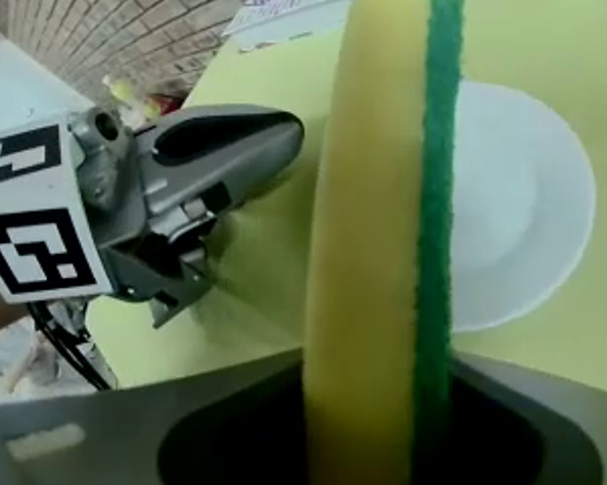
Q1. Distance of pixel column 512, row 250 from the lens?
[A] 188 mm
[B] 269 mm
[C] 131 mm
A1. C

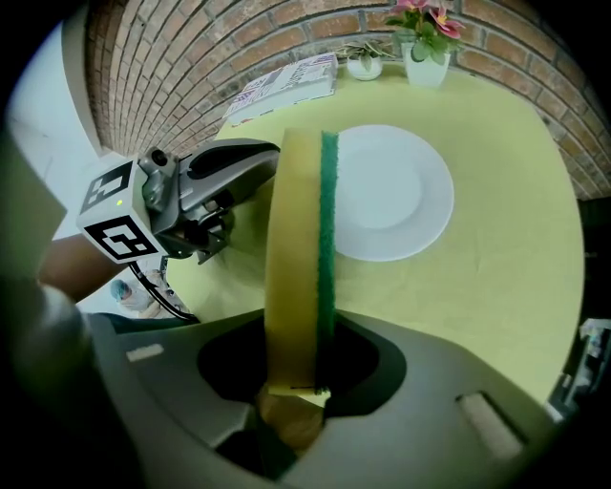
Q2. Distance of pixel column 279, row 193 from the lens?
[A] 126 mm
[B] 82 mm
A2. B

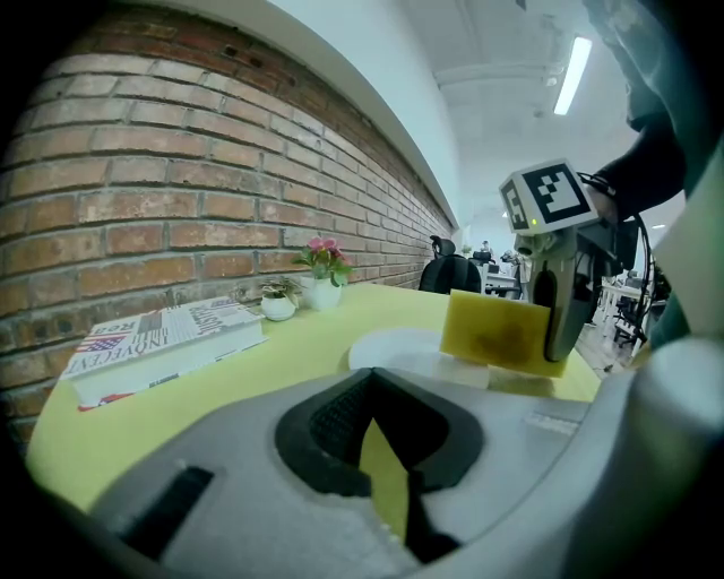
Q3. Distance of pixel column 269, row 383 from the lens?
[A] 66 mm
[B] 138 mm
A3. B

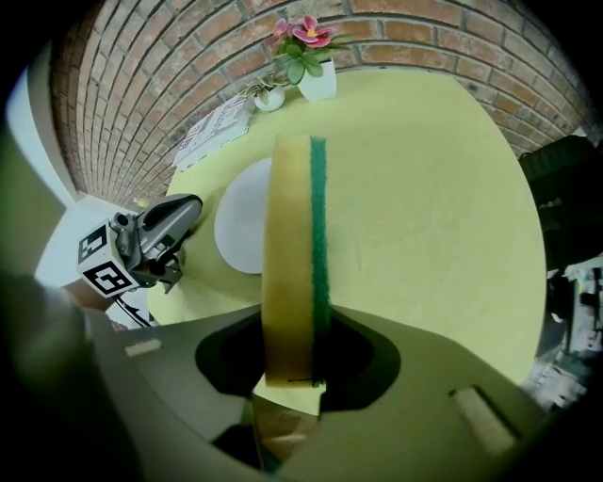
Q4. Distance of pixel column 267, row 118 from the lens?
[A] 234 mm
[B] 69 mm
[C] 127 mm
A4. A

